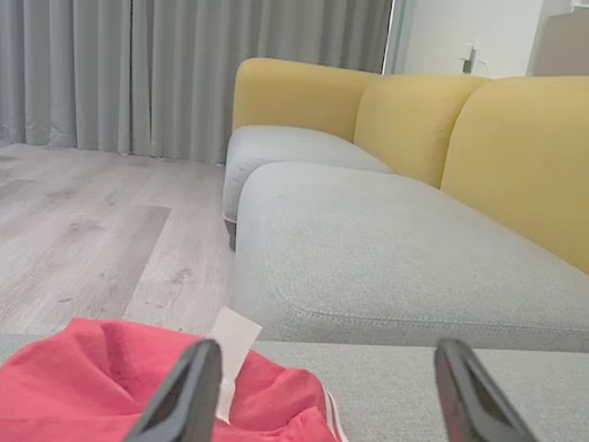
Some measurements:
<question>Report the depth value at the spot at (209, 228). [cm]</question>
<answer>Approx. 212.2 centimetres</answer>
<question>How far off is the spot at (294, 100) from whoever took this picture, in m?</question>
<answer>Approx. 2.833 metres</answer>
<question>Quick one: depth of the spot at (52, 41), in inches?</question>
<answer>Approx. 135.0 inches</answer>
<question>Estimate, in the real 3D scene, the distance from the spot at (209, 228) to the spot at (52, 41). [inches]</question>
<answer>Approx. 78.8 inches</answer>
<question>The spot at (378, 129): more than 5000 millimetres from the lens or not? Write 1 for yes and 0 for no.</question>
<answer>0</answer>
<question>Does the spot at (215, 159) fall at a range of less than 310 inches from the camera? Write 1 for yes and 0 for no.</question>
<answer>1</answer>
